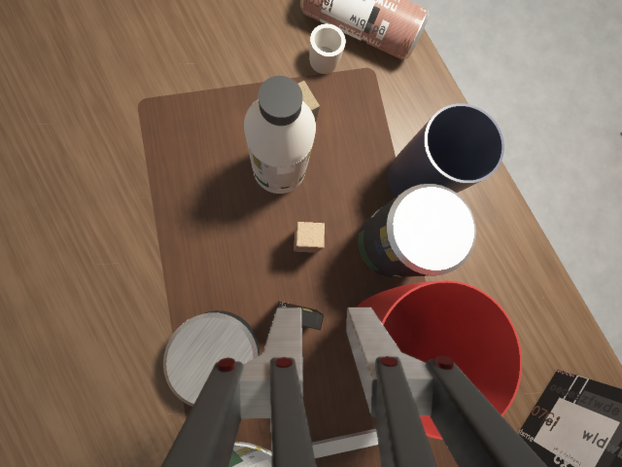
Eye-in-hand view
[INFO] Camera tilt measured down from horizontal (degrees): 81
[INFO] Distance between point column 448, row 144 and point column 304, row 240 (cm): 18.5
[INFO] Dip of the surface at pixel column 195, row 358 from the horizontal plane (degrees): 0
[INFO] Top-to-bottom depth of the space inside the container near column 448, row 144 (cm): 9.7
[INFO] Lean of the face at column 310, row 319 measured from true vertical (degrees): 90
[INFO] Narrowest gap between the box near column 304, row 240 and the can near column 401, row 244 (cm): 4.3
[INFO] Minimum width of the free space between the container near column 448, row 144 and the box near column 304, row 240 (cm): 9.4
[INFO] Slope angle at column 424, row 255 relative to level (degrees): 0
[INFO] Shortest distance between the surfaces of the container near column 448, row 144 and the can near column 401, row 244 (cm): 0.9
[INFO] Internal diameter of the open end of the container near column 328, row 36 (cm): 2.9
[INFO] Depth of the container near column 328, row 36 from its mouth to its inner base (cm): 2.9
